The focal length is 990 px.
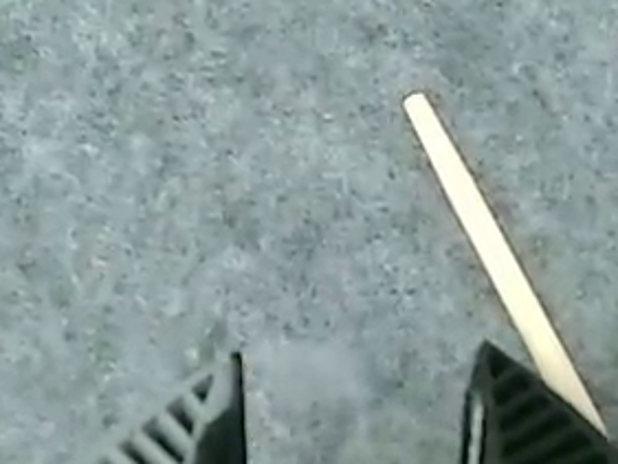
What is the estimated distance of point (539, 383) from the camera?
4.66 inches

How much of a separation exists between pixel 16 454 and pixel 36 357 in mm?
16

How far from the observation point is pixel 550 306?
0.17 metres

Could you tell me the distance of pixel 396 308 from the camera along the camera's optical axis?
0.555ft

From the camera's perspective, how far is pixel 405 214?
17.5 centimetres

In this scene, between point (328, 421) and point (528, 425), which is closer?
point (528, 425)

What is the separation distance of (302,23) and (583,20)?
55 millimetres

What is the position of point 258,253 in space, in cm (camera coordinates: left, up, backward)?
(0.9, -0.4, -17.1)

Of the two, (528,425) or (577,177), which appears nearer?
(528,425)

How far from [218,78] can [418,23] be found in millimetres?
40

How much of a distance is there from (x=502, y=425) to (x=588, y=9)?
0.11m

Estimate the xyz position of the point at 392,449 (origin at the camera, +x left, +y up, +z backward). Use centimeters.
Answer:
(-1.4, -3.6, -16.1)

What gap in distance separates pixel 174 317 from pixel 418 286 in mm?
42

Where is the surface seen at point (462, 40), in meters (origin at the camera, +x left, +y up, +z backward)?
(-0.029, 0.036, -0.188)

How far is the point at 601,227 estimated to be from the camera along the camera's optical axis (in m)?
0.18

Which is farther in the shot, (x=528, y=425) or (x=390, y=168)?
(x=390, y=168)

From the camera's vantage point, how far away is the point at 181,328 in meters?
0.17

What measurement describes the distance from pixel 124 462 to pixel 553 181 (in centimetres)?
10.4

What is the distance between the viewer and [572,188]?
179 mm

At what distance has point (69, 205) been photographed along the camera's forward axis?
172 mm

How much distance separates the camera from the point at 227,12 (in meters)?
0.19
